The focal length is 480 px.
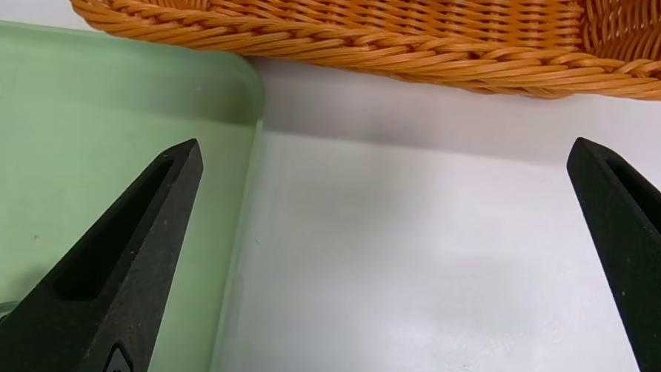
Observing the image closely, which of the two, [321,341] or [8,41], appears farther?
[8,41]

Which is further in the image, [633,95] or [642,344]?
[633,95]

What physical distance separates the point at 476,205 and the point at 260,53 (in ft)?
0.493

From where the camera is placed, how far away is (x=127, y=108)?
0.955 feet

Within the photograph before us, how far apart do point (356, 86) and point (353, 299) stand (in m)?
0.127

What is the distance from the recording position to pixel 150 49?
29.6 centimetres

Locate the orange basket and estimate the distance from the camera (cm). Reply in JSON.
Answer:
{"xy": [382, 45], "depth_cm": 19.5}

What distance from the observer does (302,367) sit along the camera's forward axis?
25.4 cm

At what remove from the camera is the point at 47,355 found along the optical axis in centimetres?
6.8

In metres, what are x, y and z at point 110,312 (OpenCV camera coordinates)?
(-0.035, 0.020, 0.077)

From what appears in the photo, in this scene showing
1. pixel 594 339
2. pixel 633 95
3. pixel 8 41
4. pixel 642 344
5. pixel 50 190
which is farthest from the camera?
pixel 8 41

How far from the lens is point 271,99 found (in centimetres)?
29.2

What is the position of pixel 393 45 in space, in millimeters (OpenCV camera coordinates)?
(26, -57, 194)

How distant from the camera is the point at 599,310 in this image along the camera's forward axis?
25.9 centimetres

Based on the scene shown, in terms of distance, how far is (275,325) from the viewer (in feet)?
0.851

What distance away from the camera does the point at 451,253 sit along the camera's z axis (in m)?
0.268

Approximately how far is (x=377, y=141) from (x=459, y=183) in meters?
0.054

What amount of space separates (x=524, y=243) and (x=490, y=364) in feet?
0.224
